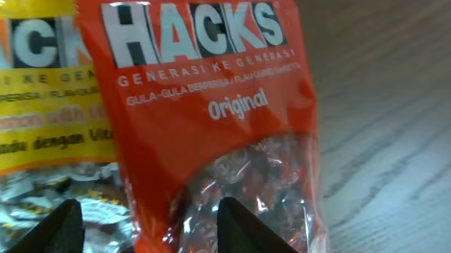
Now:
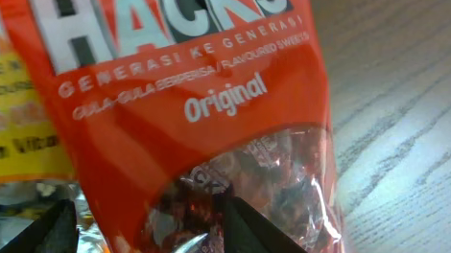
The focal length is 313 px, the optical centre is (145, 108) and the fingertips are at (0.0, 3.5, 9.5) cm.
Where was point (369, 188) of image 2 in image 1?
[368, 198]
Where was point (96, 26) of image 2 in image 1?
[146, 35]
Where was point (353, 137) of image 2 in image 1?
[354, 152]
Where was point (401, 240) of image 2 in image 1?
[396, 248]
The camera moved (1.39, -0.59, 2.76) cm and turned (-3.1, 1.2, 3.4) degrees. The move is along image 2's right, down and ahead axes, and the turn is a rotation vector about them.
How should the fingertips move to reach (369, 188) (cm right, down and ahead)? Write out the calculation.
Match in image 1: (368, 198)
Lens distortion: small
With the camera's turn undone = (368, 198) rotated by (3.1, -1.2, -3.4) degrees = (360, 166)
Disparity in y = 166 - 188 = -22 px
Pixels from centre = 166 - 108 = 58 px
Depth = (focal length × move down - pixels from centre × move ahead) / disparity = (313 × (-0.59) - 58 × 2.76) / (-22) = (-184.67 - 160.08) / (-22) = -344.75 / (-22) = 15.7 cm
Right of the camera ≈ 11.4 cm
Down from the camera ≈ 4.1 cm
Offset = (right, down, depth) - fingertips = (11.4, 4.1, 15.7) - (0.0, 3.5, 9.5) = (11.4, 0.6, 6.2) cm
Is that point where the fingertips would close? no
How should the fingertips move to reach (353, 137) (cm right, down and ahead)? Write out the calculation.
Match in image 1: (354, 152)
Lens distortion: small
With the camera's turn undone = (354, 152) rotated by (3.1, -1.2, -3.4) degrees = (345, 122)
Disparity in y = 122 - 137 = -15 px
Pixels from centre = 122 - 108 = 14 px
Depth = (focal length × move down - pixels from centre × move ahead) / disparity = (313 × (-0.59) - 14 × 2.76) / (-15) = (-184.67 - 38.64) / (-15) = -223.31 / (-15) = 14.9 cm
Right of the camera = (x - centre x) × depth / focal length = (353 - 145) × 14.9 / 313 = 9.9 cm
Down from the camera = (y - centre y) × depth / focal length = (137 - 108) × 14.9 / 313 = 1.4 cm
Offset = (right, down, depth) - fingertips = (9.9, 1.4, 14.9) - (0.0, 3.5, 9.5) = (9.9, -2.1, 5.4) cm
Is that point where the fingertips would close? no
